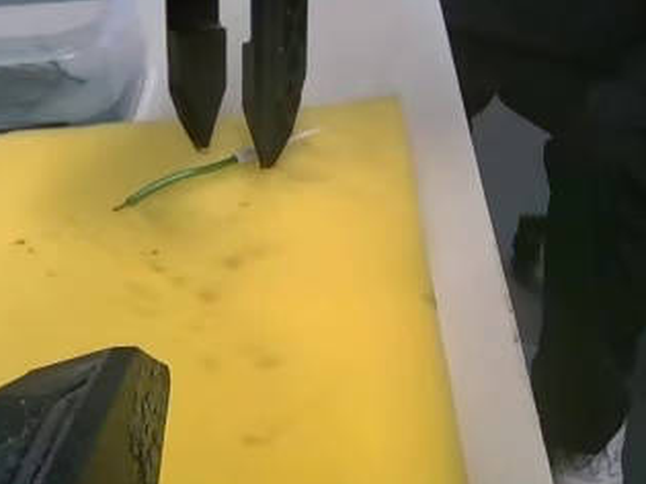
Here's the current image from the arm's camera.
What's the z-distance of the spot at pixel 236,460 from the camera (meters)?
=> Looks like 0.219 m.
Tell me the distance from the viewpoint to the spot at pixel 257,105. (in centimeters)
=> Close to 32.3 cm.
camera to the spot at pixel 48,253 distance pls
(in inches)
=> It's roughly 12.1 in from the lens.
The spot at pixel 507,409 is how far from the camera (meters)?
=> Around 0.240 m.
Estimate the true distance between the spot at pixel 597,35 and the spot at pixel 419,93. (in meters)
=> About 0.708 m.
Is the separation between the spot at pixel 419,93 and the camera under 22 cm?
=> No
